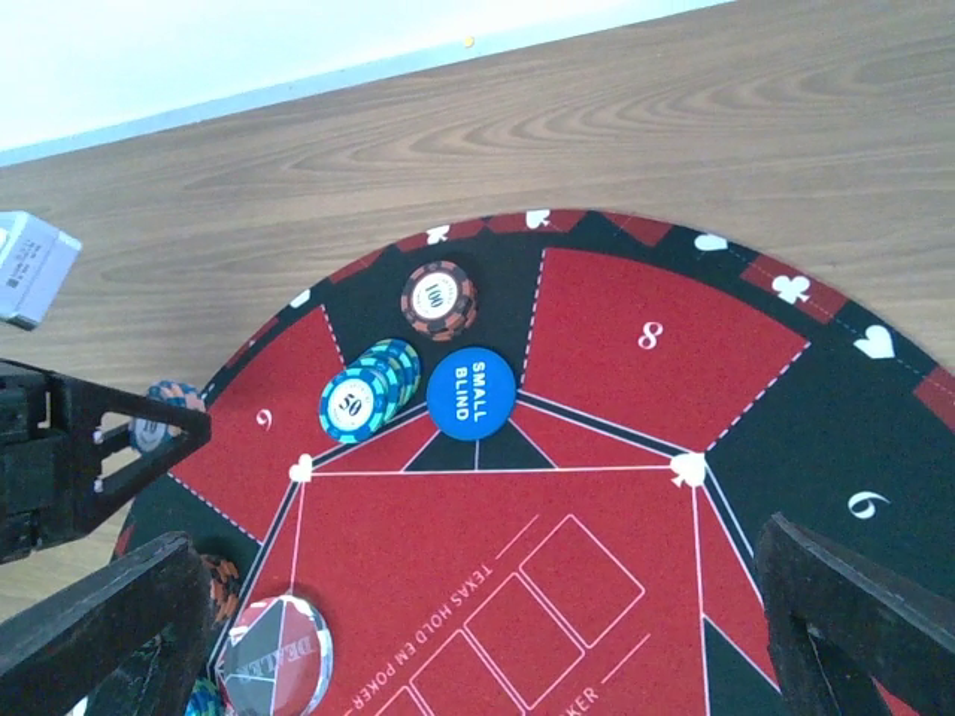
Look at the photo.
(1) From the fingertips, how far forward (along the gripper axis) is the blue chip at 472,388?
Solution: 19.0 cm
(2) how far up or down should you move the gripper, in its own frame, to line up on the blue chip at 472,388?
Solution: down 7.3 cm
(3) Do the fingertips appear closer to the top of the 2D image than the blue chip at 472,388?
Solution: no
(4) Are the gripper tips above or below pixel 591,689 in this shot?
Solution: above
